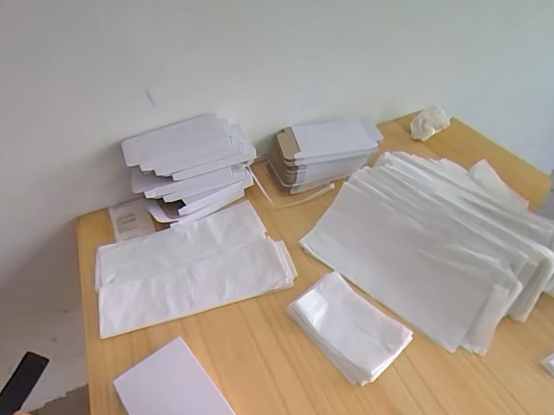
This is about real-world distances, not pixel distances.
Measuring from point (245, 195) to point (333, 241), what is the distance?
0.178m

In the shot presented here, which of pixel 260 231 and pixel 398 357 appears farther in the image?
pixel 260 231

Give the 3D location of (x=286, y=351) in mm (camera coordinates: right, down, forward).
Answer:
(11, 171, 452)

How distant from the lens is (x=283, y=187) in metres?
0.637

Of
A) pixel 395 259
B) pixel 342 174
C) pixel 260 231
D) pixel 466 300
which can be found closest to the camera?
pixel 466 300

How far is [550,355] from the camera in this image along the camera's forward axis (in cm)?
42.8

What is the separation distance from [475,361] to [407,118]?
1.622ft

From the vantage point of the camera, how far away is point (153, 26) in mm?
374

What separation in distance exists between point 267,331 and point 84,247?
1.075ft

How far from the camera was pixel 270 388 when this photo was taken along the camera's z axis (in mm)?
428

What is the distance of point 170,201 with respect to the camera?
0.600 meters

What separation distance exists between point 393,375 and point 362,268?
0.487 feet

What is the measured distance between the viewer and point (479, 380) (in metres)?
0.419

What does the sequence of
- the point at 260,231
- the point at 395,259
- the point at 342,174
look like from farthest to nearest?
the point at 342,174
the point at 260,231
the point at 395,259

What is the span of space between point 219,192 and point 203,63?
202 mm

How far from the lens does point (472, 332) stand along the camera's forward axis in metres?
0.444

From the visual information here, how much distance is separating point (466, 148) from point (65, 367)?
93.8cm

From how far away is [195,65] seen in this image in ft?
1.671

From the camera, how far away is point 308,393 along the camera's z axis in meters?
0.421

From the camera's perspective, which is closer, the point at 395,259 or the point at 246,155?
the point at 395,259

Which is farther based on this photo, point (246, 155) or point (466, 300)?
point (246, 155)

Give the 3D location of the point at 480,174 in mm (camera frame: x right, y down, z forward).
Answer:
(333, -53, 622)

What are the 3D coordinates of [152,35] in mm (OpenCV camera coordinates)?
(-128, -177, 391)
